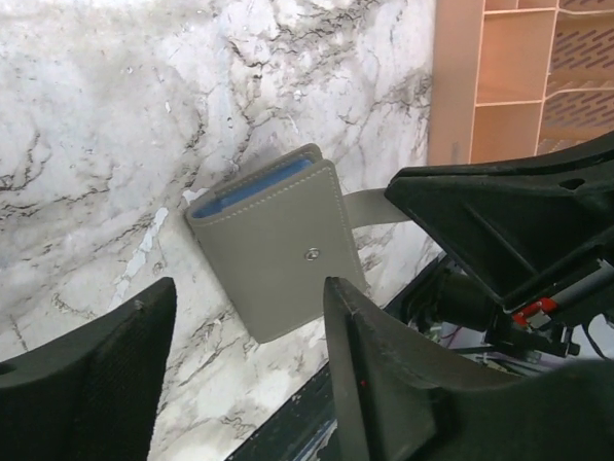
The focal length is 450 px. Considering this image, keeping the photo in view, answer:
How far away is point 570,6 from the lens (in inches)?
24.41

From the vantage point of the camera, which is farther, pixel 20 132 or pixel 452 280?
pixel 452 280

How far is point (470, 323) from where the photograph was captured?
0.533 meters

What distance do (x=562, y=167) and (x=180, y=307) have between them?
197 mm

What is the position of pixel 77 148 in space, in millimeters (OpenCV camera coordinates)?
(-89, -32, 165)

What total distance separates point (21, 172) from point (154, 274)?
0.077 metres

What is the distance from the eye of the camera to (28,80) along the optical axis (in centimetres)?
14.6

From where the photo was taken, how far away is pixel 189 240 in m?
0.221

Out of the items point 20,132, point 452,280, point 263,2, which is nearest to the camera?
point 20,132

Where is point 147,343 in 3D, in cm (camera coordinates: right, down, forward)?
(-4.0, 2.8, 10.9)

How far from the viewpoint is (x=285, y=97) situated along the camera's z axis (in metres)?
0.263

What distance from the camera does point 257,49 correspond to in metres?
0.237

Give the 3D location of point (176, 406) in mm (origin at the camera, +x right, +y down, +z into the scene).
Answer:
(-71, 95, 235)

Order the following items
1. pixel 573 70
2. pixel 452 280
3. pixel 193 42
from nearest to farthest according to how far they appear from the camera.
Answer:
1. pixel 193 42
2. pixel 452 280
3. pixel 573 70

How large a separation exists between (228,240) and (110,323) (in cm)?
12.1

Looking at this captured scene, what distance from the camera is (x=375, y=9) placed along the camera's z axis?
33.2 centimetres

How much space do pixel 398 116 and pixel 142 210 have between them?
0.270 m

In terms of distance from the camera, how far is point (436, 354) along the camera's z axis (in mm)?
85

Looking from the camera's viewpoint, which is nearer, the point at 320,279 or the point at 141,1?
the point at 141,1

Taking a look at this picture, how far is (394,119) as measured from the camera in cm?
39.1

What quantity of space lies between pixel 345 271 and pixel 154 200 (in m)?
0.109

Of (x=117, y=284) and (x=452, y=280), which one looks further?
(x=452, y=280)

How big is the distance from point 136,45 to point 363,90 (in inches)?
7.75
